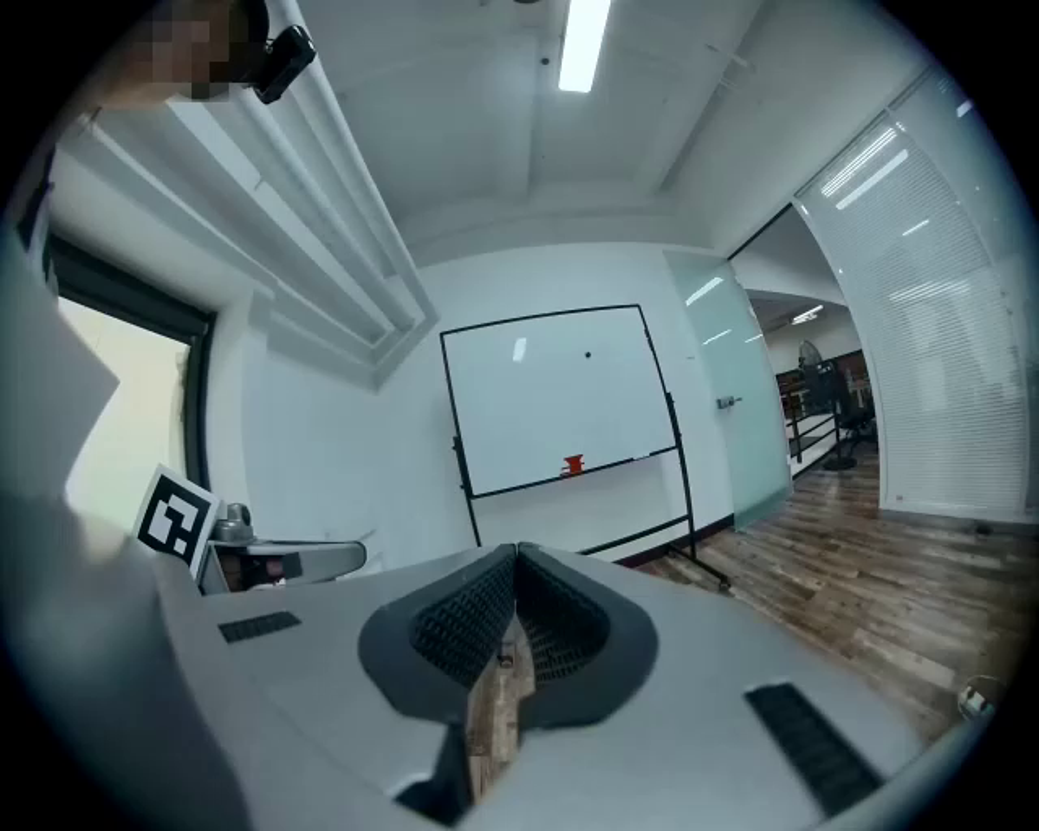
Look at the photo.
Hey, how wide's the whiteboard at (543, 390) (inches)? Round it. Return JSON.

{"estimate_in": 30}

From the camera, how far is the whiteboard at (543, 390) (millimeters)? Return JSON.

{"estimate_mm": 1275}

